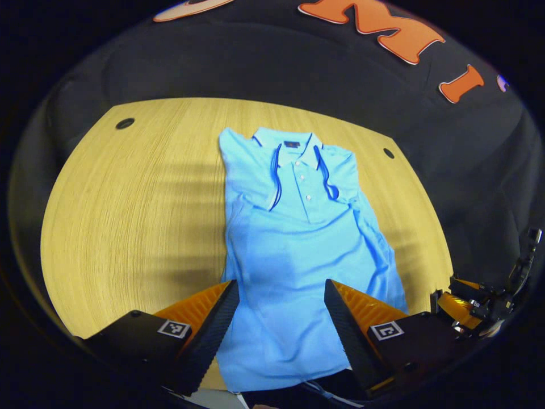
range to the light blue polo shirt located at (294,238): 28 centimeters.
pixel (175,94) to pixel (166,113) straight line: 11 centimeters.
